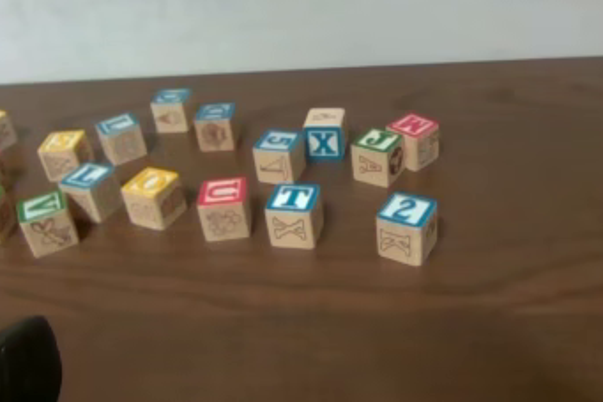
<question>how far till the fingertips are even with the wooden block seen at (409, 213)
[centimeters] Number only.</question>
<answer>23.0</answer>
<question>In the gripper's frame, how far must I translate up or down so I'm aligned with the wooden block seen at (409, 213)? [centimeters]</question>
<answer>down 10.3</answer>
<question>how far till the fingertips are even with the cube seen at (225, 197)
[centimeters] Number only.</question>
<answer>25.9</answer>
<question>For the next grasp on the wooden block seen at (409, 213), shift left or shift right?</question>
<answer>right</answer>
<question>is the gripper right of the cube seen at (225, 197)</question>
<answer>yes</answer>
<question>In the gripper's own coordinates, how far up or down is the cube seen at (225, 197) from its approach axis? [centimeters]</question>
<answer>down 10.9</answer>
